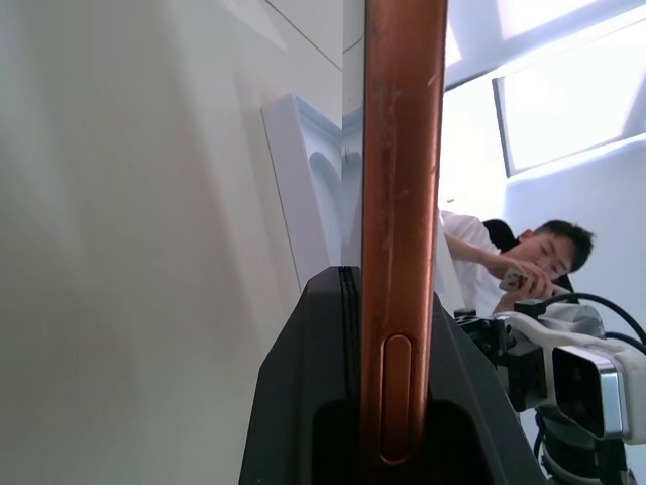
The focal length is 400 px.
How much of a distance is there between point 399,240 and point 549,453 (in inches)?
10.74

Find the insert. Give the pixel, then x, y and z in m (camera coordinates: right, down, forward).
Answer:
(308, 172), at (-0.009, -0.044, 0.239)

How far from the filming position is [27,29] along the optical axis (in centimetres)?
11.9

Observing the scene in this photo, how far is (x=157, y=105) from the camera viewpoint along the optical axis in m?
0.16

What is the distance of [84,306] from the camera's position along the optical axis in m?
0.11

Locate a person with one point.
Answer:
(525, 262)

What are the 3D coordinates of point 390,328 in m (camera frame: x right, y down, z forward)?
(0.010, 0.012, 0.057)

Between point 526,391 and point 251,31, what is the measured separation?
0.946 feet

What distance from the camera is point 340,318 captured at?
0.233ft

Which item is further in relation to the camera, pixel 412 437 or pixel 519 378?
pixel 519 378

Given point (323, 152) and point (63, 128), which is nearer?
point (63, 128)

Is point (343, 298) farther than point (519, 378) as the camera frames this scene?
No

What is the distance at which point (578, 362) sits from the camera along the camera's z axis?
208 mm

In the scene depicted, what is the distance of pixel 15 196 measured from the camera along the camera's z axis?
10.2 cm

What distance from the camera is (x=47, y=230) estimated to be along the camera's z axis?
107 millimetres

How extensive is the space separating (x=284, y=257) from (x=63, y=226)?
0.12 metres

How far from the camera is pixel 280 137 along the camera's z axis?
240 millimetres

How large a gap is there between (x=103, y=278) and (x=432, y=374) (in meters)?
0.10

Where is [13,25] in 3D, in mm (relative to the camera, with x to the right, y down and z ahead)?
(-92, -65, 115)
